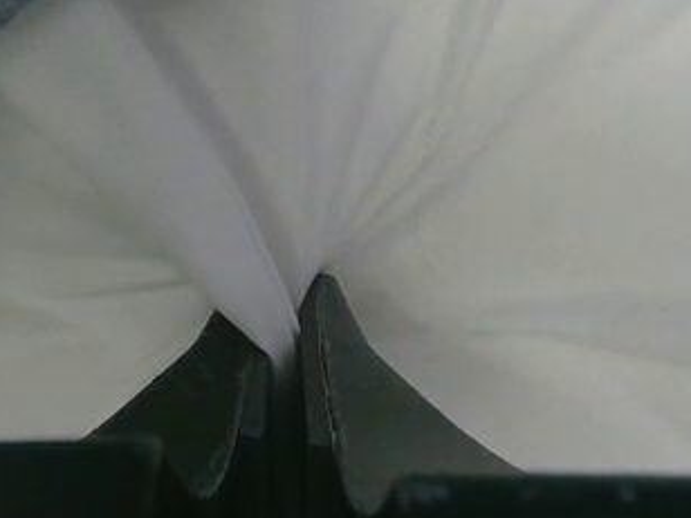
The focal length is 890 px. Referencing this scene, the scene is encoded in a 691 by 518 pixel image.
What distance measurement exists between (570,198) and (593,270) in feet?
0.05

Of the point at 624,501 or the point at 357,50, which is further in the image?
the point at 357,50

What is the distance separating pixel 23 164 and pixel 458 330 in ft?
0.28

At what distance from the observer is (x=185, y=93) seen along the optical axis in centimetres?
15.4

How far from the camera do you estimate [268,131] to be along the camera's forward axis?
0.516ft

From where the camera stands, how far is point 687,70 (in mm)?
167

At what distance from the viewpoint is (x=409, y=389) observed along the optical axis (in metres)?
0.10

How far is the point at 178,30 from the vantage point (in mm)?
153

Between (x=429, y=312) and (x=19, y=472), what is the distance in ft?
0.45

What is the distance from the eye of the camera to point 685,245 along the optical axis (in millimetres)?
176

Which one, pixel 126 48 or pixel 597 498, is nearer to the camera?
pixel 597 498

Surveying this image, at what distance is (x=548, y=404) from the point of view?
0.17 metres

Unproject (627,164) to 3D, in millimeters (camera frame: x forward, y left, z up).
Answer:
(171, -54, 18)

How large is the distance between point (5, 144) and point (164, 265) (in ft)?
0.12

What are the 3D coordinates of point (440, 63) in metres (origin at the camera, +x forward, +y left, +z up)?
(0.158, -0.017, 0.035)

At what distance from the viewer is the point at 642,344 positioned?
7.00 inches

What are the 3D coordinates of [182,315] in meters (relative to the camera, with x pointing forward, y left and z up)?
(0.164, 0.030, -0.010)

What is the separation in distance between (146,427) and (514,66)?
0.346 feet

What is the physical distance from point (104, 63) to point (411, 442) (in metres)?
0.10

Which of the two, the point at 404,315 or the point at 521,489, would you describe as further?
the point at 404,315

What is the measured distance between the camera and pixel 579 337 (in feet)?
0.57
